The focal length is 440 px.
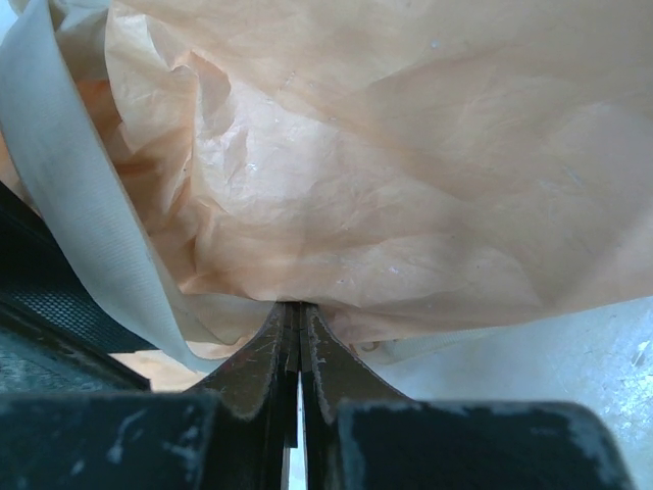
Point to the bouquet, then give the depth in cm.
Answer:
(408, 153), 13.2 cm

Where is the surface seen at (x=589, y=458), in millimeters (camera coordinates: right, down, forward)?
(18, 15, 31)

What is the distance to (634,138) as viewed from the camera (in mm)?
124

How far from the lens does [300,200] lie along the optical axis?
129mm

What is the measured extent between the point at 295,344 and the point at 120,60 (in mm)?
100

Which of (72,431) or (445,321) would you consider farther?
(445,321)

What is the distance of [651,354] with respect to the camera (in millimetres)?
130

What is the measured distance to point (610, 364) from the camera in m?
0.135

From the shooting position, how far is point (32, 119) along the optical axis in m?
0.120

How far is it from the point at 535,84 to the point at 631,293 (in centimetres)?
6.7

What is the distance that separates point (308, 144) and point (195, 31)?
0.165ft

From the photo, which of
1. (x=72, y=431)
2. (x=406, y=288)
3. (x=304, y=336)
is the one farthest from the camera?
(x=406, y=288)

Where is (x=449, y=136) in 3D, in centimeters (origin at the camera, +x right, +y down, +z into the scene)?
(3.6, -3.2, 13.2)

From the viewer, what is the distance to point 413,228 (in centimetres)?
13.1

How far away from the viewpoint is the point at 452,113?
13.2cm

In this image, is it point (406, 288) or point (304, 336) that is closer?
point (304, 336)

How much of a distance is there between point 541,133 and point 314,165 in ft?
0.218

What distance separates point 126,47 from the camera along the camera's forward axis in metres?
0.130
